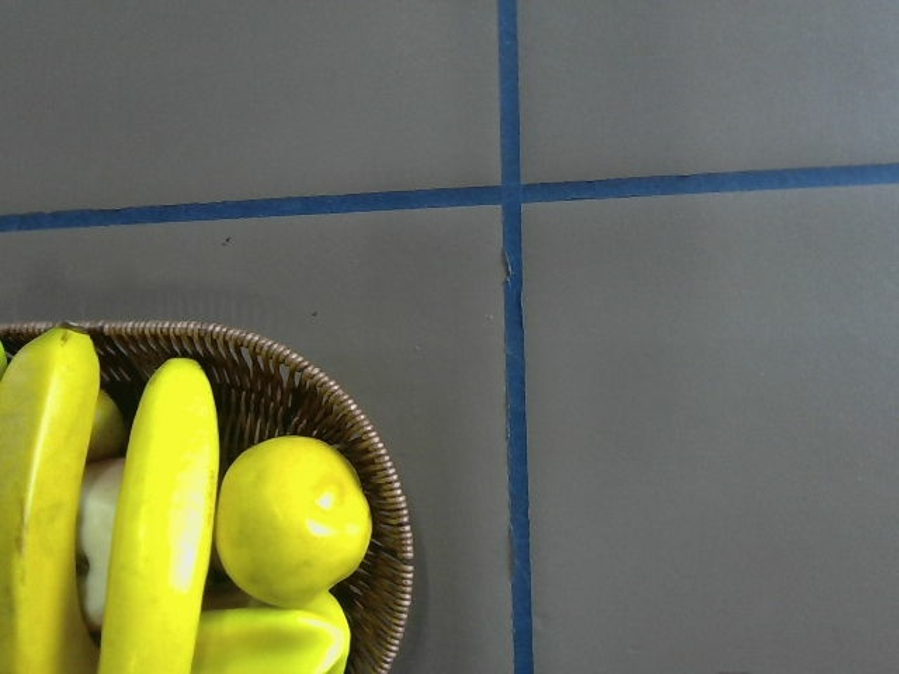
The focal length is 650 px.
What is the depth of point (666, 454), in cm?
34.0
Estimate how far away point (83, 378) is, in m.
0.301
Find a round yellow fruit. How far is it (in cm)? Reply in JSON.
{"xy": [292, 518], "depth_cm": 28.3}
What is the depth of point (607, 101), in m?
0.340
